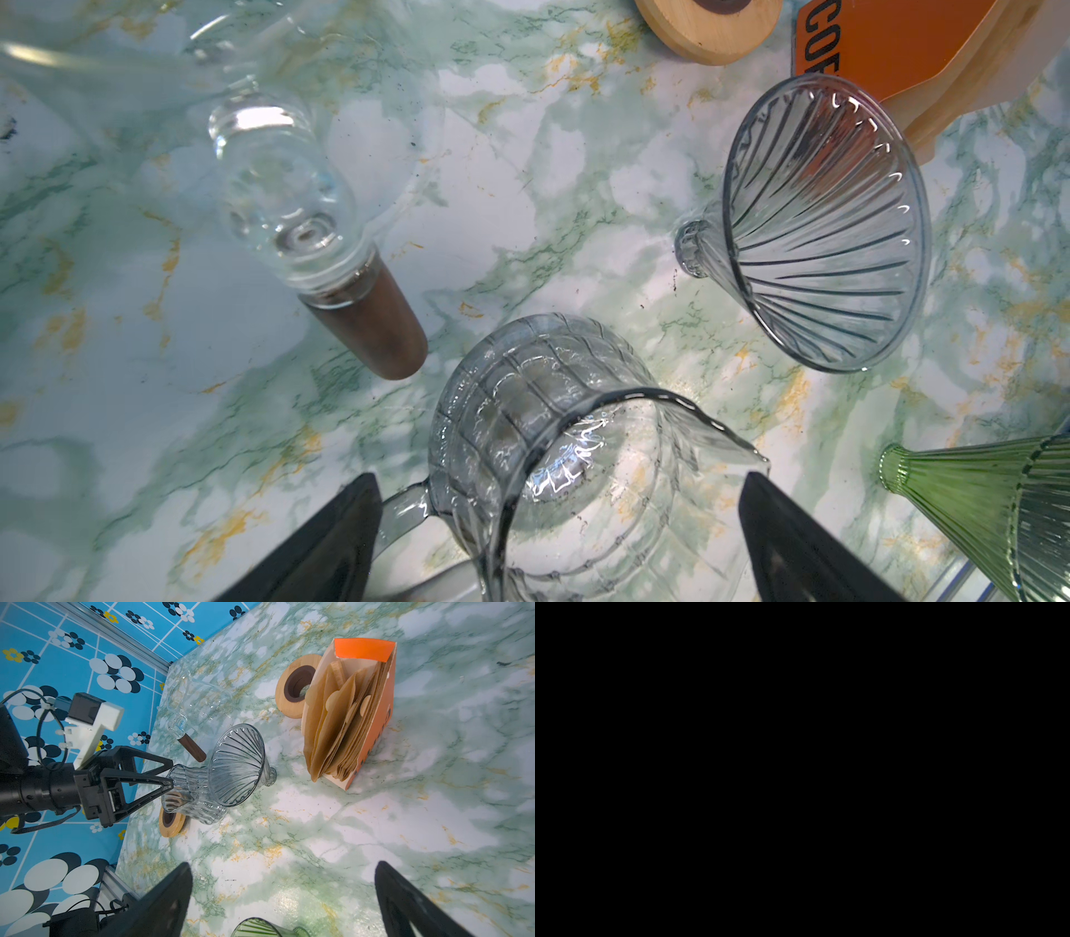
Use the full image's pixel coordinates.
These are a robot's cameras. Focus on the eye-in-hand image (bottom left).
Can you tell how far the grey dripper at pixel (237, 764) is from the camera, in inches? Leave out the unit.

12.0

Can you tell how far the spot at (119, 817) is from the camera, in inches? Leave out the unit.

9.8

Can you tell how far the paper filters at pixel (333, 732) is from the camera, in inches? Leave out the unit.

7.5

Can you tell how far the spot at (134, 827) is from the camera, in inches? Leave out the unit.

22.8

